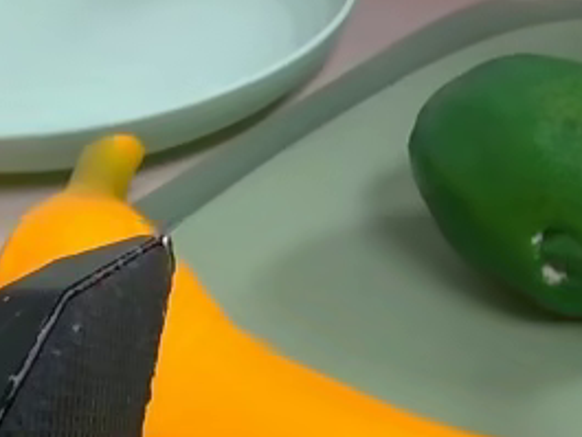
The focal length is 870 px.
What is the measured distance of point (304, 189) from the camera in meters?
0.24

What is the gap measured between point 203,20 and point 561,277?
19.2 cm

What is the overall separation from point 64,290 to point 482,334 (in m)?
0.13

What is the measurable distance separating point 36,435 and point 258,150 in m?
0.19

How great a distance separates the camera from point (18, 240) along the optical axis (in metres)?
0.18

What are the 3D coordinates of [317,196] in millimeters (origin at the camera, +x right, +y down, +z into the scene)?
(8, -6, 234)

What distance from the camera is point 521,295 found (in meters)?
0.20

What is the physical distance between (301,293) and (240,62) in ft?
0.38

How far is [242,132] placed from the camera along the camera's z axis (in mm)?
264

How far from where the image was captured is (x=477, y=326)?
0.625 ft

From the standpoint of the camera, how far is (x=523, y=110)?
17.5 cm

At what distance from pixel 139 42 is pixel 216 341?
18.8cm

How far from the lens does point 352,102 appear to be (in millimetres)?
272

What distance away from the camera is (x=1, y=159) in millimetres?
246

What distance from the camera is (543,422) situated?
168 millimetres

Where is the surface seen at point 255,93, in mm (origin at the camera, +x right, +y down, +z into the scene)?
(-10, -37, 259)

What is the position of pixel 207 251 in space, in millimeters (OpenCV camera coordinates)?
(-20, 8, 222)
